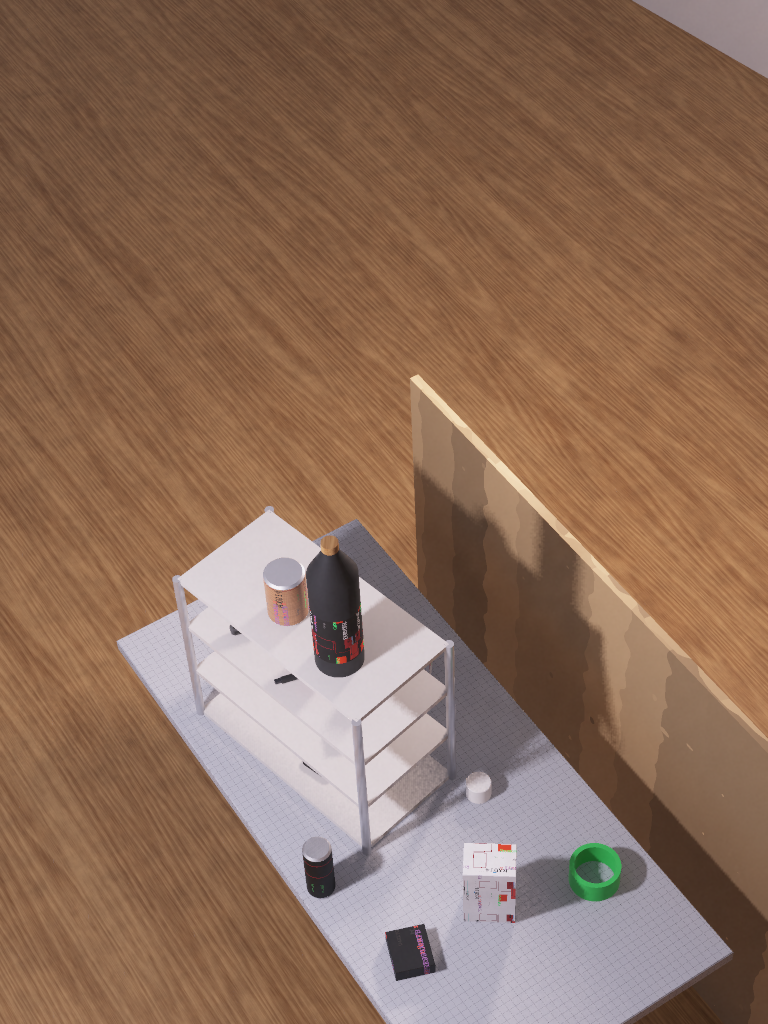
Find the distance between the bottle at (335, 610) and the camera.
(A) 480 centimeters
(B) 335 centimeters
(C) 689 centimeters
B
Find the distance between the cylinder at (478, 787) and the camera.
(A) 532 centimeters
(B) 377 centimeters
B
Find the distance between the point at (633, 880) and the camera.
(A) 169 centimeters
(B) 249 centimeters
(C) 115 centimeters
(D) 367 centimeters
D
Find the distance between the box at (489, 882) and the camera.
(A) 503 centimeters
(B) 246 centimeters
(C) 352 centimeters
(D) 719 centimeters
C
Find the distance between the point at (333, 778) and the camera.
(A) 880 centimeters
(B) 367 centimeters
(C) 1362 centimeters
(D) 568 centimeters
B
Find the distance between the point at (160, 606) and the camera.
(A) 256 centimeters
(B) 497 centimeters
B
Could you estimate how far the point at (410, 946) is from the camera?
(A) 698 centimeters
(B) 357 centimeters
B
